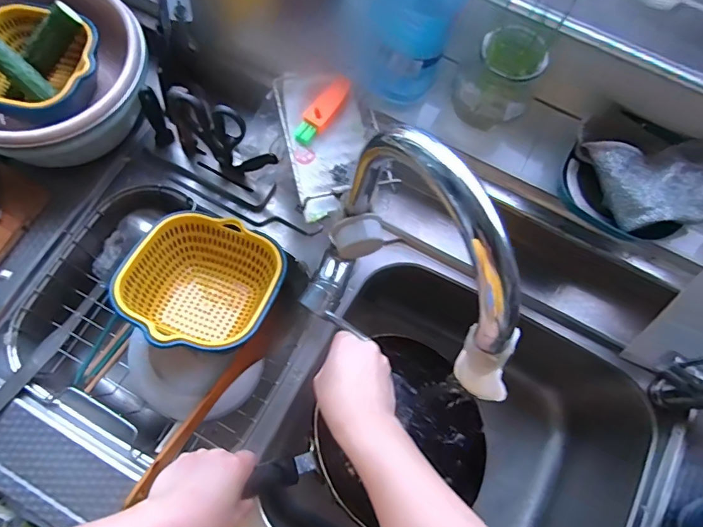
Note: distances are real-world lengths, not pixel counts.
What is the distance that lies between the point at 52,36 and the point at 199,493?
1.860ft

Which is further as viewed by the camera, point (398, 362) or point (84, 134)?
point (398, 362)

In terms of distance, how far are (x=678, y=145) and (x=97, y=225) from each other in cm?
71.9

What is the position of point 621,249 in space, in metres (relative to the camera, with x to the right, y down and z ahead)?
(0.322, -0.013, 0.598)

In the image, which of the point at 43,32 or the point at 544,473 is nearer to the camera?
the point at 43,32

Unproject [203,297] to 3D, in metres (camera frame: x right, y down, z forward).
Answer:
(-0.199, 0.046, 0.570)

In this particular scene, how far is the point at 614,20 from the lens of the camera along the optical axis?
737mm

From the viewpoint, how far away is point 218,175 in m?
0.627

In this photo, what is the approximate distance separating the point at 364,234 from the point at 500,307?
17.3 cm

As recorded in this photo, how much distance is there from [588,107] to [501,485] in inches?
21.68

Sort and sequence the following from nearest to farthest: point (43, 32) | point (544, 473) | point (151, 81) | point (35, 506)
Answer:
point (35, 506)
point (43, 32)
point (151, 81)
point (544, 473)

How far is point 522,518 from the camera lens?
678mm

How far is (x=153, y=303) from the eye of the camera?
0.539m

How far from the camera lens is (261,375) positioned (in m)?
0.590

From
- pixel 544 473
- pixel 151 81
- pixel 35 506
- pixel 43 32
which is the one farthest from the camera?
pixel 544 473

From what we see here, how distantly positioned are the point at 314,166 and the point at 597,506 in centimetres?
56.3

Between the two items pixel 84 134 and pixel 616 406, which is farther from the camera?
pixel 616 406

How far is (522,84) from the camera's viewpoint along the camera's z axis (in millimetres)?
552

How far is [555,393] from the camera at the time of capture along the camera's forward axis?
2.374ft

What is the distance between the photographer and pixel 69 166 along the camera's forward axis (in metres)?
0.574

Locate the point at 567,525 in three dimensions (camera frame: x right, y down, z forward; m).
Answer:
(0.293, 0.364, 0.631)

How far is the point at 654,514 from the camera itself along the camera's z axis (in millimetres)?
542

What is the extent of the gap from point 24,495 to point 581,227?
0.734m
